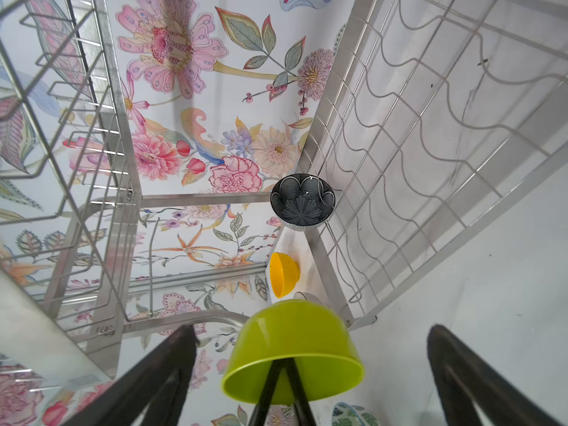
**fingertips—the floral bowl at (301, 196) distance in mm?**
My estimate: 377 mm.

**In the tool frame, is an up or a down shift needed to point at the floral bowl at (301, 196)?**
The gripper should go down.

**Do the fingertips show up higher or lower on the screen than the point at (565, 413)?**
In the photo, the fingertips appear higher than the point at (565, 413).

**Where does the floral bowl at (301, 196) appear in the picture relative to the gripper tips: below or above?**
The floral bowl at (301, 196) appears above the gripper tips in the picture.

